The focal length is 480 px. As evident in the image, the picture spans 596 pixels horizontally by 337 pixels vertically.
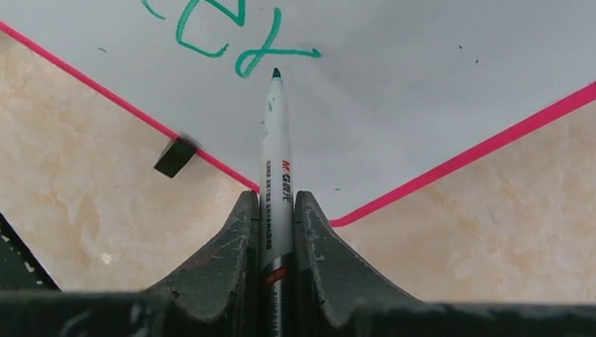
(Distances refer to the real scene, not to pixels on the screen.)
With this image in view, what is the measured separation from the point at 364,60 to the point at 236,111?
3.10 inches

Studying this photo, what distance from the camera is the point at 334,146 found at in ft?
0.772

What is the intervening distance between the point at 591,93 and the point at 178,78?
0.176 metres

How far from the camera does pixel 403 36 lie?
0.171 m

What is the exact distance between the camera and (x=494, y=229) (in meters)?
0.351

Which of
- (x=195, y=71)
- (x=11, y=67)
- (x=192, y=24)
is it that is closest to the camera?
(x=192, y=24)

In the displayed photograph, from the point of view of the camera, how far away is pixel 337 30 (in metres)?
0.179

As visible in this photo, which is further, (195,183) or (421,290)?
(421,290)

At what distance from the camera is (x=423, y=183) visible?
235 millimetres

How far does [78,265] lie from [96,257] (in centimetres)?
1.2

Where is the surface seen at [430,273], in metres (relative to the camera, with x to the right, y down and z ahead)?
(0.097, 0.076, 0.353)

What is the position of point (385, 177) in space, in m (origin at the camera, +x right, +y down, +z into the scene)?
(0.044, 0.004, 0.242)

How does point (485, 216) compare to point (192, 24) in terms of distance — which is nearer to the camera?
point (192, 24)

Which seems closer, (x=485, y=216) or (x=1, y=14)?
(x=1, y=14)

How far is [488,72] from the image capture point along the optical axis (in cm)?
17.2

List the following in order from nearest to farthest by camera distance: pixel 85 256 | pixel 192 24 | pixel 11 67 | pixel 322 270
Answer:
pixel 322 270
pixel 192 24
pixel 11 67
pixel 85 256

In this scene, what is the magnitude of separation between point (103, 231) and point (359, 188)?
0.554 ft

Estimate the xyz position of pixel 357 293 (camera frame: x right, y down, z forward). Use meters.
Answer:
(0.009, 0.019, 0.073)

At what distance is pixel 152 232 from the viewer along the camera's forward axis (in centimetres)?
31.3

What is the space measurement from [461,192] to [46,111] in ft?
0.913

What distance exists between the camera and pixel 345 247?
9.6 cm

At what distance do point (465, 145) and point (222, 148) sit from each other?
0.132 m

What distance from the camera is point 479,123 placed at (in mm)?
192
